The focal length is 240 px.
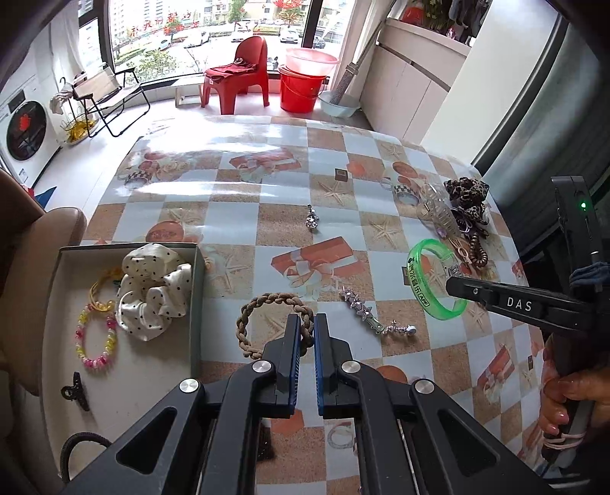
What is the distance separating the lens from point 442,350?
237 mm

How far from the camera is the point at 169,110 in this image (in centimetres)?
133.0

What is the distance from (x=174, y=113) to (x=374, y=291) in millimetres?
1897

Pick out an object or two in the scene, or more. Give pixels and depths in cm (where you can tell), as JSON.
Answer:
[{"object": "silver pendant", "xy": [312, 219], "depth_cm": 28.9}, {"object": "white dotted scrunchie", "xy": [152, 289], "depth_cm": 17.5}, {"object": "star hair clip", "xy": [362, 308], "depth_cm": 23.8}, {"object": "brown braided bracelet", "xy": [262, 307]}, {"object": "bead bracelet", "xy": [95, 342]}, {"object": "open box", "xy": [196, 304], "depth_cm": 19.8}]

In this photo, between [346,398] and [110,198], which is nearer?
[346,398]

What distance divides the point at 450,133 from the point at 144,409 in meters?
0.925

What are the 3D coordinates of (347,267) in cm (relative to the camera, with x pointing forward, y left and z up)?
(26.9, -4.6, -0.8)

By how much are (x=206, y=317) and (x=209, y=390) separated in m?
0.159

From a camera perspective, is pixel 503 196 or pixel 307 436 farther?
pixel 503 196

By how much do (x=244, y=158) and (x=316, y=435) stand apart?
36.7 cm

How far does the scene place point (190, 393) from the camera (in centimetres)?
6.2

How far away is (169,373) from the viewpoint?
6.95 inches

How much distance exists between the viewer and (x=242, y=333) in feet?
0.495

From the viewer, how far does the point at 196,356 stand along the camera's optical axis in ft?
0.603

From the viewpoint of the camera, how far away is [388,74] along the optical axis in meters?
1.055

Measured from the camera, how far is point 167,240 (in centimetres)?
24.5

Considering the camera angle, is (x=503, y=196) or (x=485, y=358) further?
(x=503, y=196)

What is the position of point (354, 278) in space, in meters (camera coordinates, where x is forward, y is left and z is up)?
(0.264, -0.053, -0.020)
